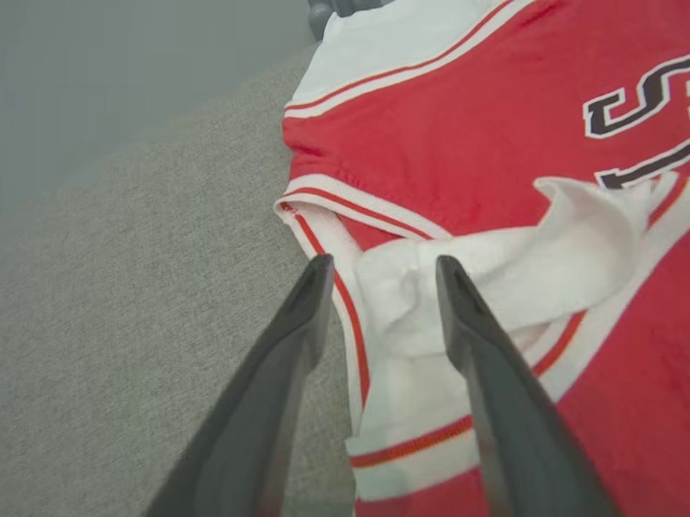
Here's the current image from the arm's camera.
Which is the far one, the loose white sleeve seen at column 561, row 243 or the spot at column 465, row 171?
spot at column 465, row 171
